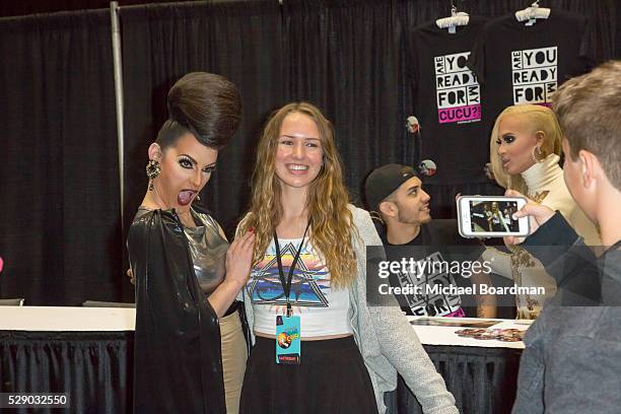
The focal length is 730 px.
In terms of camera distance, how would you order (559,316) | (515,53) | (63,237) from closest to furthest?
1. (559,316)
2. (515,53)
3. (63,237)

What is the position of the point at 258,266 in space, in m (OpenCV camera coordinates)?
(-0.14, 0.16, 1.94)

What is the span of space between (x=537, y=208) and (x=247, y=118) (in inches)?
137

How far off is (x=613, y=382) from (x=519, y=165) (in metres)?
2.12

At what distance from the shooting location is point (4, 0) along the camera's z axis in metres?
5.29

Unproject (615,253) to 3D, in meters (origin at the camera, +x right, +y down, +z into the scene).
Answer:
(0.44, 0.07, 1.07)

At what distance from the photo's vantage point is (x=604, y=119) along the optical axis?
3.71 feet

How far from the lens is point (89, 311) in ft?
10.9

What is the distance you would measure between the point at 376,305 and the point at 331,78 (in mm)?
3025

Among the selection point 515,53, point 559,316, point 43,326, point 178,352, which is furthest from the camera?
point 515,53

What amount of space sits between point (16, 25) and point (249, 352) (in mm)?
4213

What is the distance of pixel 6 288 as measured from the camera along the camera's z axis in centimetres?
538

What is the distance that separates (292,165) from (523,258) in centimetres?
91

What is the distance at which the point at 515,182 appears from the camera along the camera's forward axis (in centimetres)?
301

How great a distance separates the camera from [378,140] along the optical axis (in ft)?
15.2

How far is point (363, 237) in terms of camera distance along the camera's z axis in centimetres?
196

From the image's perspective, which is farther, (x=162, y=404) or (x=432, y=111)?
(x=432, y=111)

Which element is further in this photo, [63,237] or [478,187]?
[63,237]

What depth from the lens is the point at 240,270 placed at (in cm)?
186

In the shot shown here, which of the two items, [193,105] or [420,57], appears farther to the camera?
[420,57]

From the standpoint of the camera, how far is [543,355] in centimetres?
110

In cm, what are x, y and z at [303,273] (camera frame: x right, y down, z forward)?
(-2, 17, 191)

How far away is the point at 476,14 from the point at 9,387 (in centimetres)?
321
